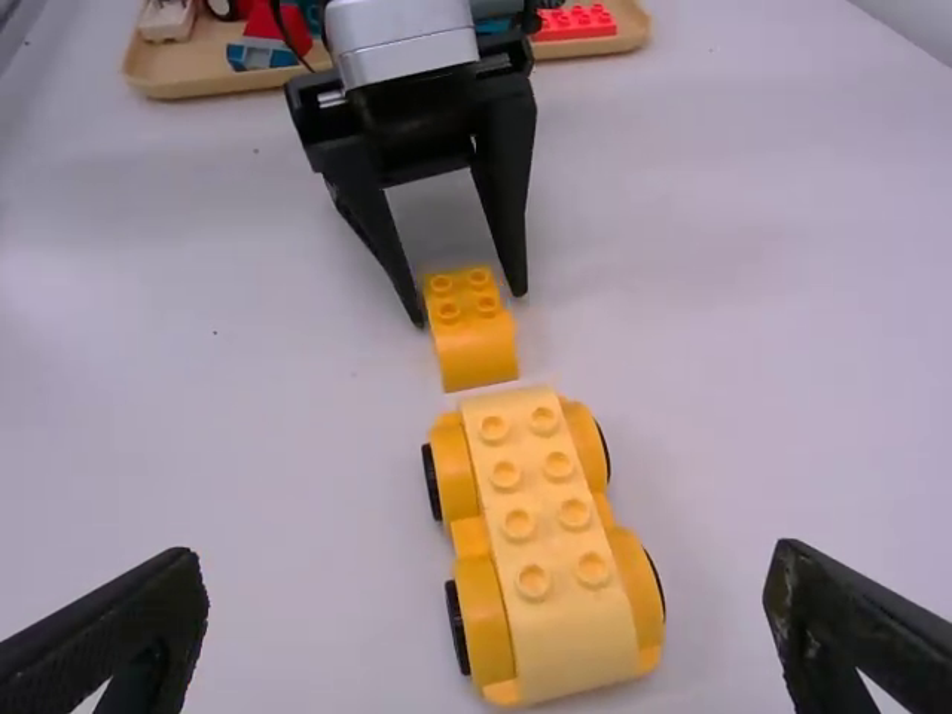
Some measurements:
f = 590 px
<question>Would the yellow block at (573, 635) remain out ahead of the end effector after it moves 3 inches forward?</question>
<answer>Nope.</answer>
